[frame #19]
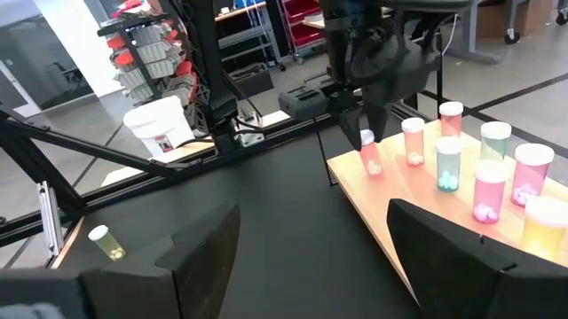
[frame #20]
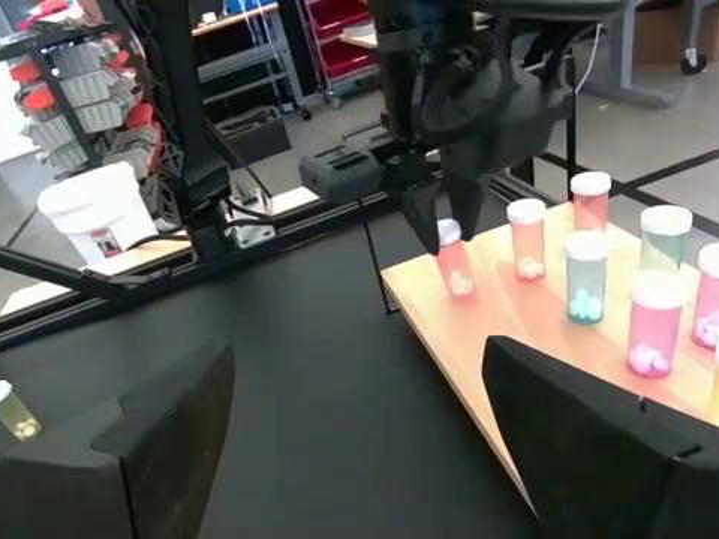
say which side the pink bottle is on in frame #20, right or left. right
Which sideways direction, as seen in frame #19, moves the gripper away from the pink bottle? left
